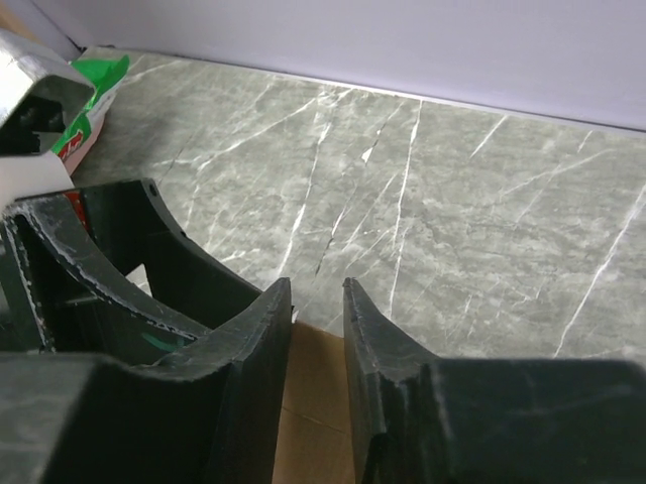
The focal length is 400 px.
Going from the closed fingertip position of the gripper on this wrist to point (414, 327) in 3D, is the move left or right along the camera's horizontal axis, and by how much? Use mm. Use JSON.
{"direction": "right", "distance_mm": 76}

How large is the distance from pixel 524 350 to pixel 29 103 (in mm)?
344

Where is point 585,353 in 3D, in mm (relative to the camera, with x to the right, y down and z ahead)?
(198, 88, 305)

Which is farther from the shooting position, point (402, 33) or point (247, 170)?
point (247, 170)

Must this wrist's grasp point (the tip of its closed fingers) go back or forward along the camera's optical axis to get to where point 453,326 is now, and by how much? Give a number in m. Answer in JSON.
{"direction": "forward", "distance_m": 0.182}

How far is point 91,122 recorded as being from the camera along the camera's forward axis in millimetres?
430

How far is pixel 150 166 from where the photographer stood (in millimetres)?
477

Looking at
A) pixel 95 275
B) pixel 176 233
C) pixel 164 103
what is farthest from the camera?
pixel 164 103

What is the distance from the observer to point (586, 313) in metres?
0.318

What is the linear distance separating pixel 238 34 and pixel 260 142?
0.153 m

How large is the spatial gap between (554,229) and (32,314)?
14.79 inches

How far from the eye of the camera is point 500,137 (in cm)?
40.6

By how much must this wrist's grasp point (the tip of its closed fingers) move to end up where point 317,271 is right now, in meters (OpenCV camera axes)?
(-0.007, 0.012, 0.227)

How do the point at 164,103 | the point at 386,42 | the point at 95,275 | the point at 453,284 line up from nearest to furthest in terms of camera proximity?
the point at 95,275, the point at 453,284, the point at 386,42, the point at 164,103

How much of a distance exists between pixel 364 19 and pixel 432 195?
0.194 m

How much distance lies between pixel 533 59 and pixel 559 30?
0.116 feet

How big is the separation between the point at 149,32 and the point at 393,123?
386mm

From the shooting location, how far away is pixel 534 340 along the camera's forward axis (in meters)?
0.316

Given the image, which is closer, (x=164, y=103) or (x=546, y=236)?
(x=546, y=236)

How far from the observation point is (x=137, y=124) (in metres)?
0.515

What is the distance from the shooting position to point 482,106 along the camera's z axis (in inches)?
16.79

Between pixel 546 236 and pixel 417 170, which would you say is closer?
pixel 546 236

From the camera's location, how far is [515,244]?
0.354 metres

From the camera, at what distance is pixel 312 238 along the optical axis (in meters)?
0.393

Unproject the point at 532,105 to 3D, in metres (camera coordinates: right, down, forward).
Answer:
(0.211, -0.141, 0.412)

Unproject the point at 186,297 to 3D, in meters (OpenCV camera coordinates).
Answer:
(-0.084, 0.034, 0.231)

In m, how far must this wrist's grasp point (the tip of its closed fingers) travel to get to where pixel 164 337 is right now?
0.062
